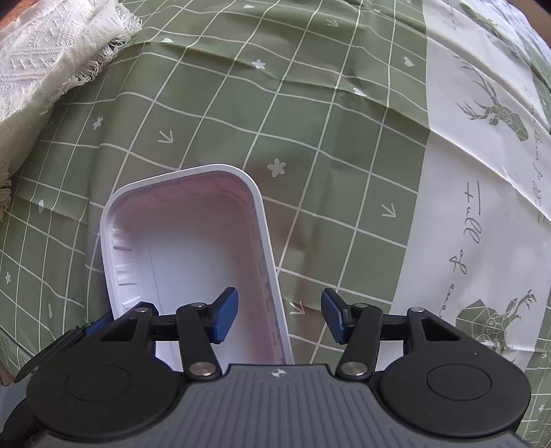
<question>Pixel 112,224 — depth? Answer in inches. Number only.</question>
<answer>6.3</answer>
<question>Let me check the distance from pixel 457,306 to pixel 476,138. Answer in inches. Number only.</question>
<answer>7.5</answer>
<question>Determine whether pixel 335,96 is positioned at a distance of less than 20 in from the camera.</question>
<answer>Yes</answer>
<question>Estimate depth: pixel 480,315. Answer in inches. Number only.</question>
<answer>7.9</answer>
<question>How far off is pixel 451,219 from whoever took this picture? Answer in inches. Number only.</question>
<answer>8.1</answer>
<question>Tell me the distance between pixel 480,315 and pixel 451,219. Answer in inches. Number only.</question>
<answer>4.5</answer>
<question>Measure the straight-line distance from pixel 419,68 to pixel 335,96. Answer in inches. Number only.</question>
<answer>5.3</answer>
